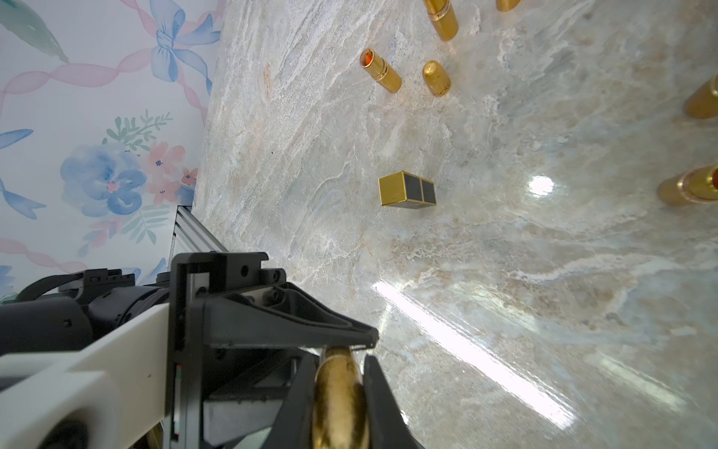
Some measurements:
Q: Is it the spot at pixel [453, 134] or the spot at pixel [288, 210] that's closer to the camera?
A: The spot at pixel [453, 134].
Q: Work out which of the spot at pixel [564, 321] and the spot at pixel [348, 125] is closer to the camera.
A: The spot at pixel [564, 321].
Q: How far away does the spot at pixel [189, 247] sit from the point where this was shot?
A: Approx. 59.8 centimeters.
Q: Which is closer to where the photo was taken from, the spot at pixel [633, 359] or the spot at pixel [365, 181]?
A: The spot at pixel [633, 359].
